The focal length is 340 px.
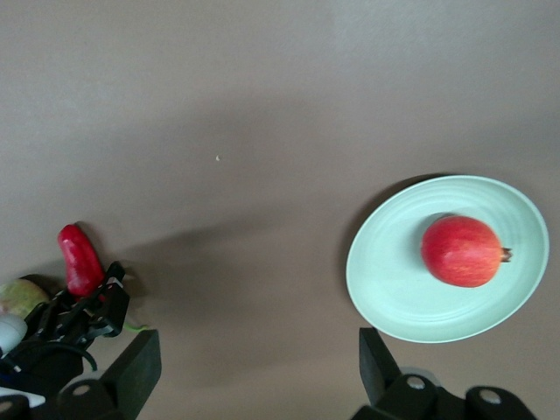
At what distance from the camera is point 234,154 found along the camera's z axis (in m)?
0.38

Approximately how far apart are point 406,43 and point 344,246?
0.747 feet

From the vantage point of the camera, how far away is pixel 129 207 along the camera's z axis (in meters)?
0.41

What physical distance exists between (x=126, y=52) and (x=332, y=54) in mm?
207

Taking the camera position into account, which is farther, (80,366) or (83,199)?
(83,199)

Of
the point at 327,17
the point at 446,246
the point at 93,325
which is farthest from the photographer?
the point at 93,325

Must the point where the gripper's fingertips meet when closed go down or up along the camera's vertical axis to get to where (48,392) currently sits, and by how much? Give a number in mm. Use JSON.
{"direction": "down", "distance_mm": 115}

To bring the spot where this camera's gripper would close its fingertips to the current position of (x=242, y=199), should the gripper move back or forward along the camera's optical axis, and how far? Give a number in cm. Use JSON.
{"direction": "forward", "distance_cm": 23.3}

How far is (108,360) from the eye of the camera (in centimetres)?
51.3

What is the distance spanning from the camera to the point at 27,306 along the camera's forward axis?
42.5cm

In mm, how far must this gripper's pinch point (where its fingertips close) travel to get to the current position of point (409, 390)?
81

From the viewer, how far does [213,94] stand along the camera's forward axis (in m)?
0.35

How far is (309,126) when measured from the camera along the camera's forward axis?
360 millimetres

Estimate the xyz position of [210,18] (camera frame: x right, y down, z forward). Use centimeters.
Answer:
(-6.9, -18.6, 32.4)

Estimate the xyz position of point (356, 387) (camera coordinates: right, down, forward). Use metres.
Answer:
(0.112, 0.266, 0.508)

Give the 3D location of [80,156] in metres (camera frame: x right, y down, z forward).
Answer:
(-0.232, -0.064, 0.386)

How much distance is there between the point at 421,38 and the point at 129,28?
284 millimetres

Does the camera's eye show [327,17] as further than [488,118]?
No

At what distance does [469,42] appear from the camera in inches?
12.58

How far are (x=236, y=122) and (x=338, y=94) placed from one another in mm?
110

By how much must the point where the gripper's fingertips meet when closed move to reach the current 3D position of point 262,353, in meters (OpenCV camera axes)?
(-0.018, 0.146, 0.326)

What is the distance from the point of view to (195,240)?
422 millimetres

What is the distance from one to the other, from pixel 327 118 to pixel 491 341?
1.247ft

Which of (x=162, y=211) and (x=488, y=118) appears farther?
(x=162, y=211)

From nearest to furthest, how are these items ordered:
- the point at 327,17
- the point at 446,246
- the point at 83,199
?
the point at 327,17
the point at 446,246
the point at 83,199

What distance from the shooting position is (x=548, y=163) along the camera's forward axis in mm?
361

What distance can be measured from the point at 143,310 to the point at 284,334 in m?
0.20
